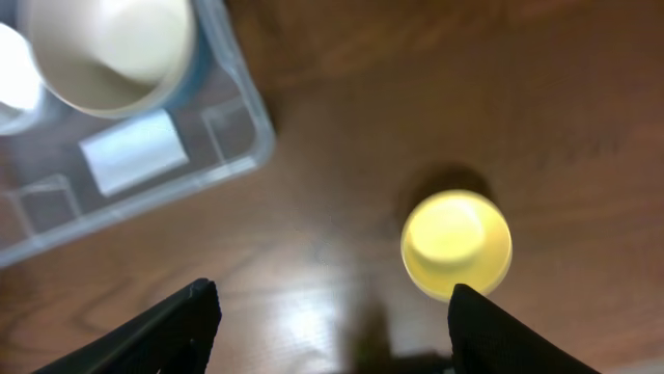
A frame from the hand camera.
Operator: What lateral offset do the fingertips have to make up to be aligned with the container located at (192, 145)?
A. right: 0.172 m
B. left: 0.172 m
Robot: B. left: 0.172 m
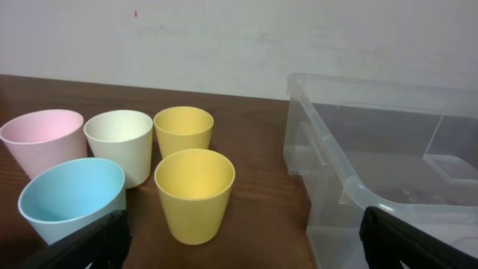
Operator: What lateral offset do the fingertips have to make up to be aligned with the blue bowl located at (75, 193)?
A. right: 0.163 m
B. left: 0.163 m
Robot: B. left: 0.163 m
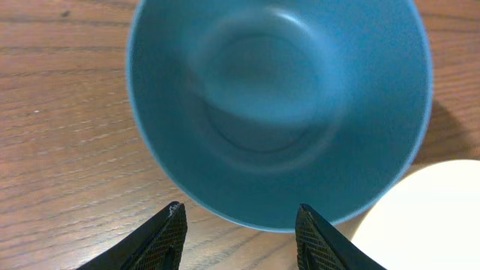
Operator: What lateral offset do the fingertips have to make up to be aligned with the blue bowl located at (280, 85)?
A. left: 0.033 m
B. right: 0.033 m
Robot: B. right: 0.033 m
